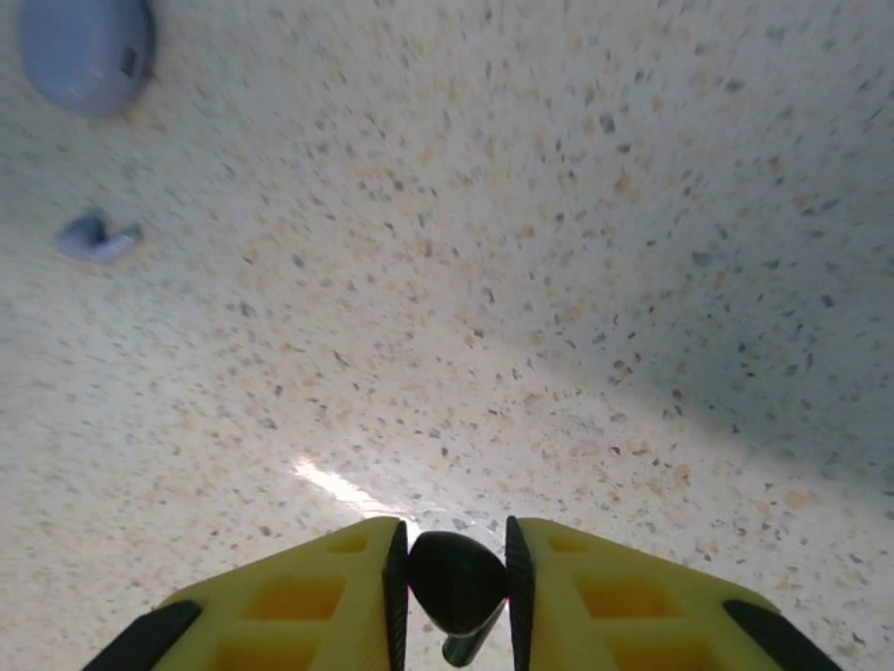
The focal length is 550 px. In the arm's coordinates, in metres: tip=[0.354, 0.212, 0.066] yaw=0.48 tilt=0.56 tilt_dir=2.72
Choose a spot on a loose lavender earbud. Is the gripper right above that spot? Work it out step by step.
Loose lavender earbud: pixel (95, 238)
Going straight down, the gripper lands at: (457, 544)
Error right in the image ≈ -0.163 m
Error up in the image ≈ 0.070 m
Image right, in the arm's axes = (cos(yaw), sin(yaw)) = (cos(0.48), sin(0.48)) = (0.887, 0.462)
Image up, in the arm's axes = (-sin(yaw), cos(yaw)) = (-0.462, 0.887)
Move = error right * image right + error up * image up = -0.163 * (0.887, 0.462) + 0.070 * (-0.462, 0.887) = (-0.177, -0.013) m
New position = tip + move = (0.354, 0.212) + (-0.177, -0.013) = (0.177, 0.199) m
Distance to move = sqrt((-0.177)^2 + (-0.013)^2) = 0.177 m
Lined up (within 0.02 m)? 0.177 >= 0.02, so no
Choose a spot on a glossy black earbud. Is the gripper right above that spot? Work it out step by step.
Glossy black earbud: pixel (454, 578)
Going straight down, the gripper lands at: (457, 544)
Error right in the image ≈ 0.002 m
Error up in the image ≈ -0.002 m
Image right, in the arm's axes = (cos(yaw), sin(yaw)) = (cos(0.48), sin(0.48)) = (0.887, 0.462)
Image up, in the arm's axes = (-sin(yaw), cos(yaw)) = (-0.462, 0.887)
Move = error right * image right + error up * image up = 0.002 * (0.887, 0.462) + (-0.002) * (-0.462, 0.887) = (0.003, -0.001) m
New position = tip + move = (0.354, 0.212) + (0.003, -0.001) = (0.357, 0.211) m
Distance to move = sqrt(0.003^2 + (-0.001)^2) = 0.003 m
Lined up (within 0.02 m)? 0.003 < 0.02, so yes
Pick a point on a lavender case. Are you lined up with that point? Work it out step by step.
Lavender case: pixel (81, 48)
Going straight down, the gripper lands at: (457, 544)
Error right in the image ≈ -0.145 m
Error up in the image ≈ 0.129 m
Image right, in the arm's axes = (cos(yaw), sin(yaw)) = (cos(0.48), sin(0.48)) = (0.887, 0.462)
Image up, in the arm's axes = (-sin(yaw), cos(yaw)) = (-0.462, 0.887)
Move = error right * image right + error up * image up = -0.145 * (0.887, 0.462) + 0.129 * (-0.462, 0.887) = (-0.188, 0.047) m
New position = tip + move = (0.354, 0.212) + (-0.188, 0.047) = (0.166, 0.259) m
Distance to move = sqrt((-0.188)^2 + 0.047^2) = 0.194 m
Lined up (within 0.02 m)? 0.194 >= 0.02, so no
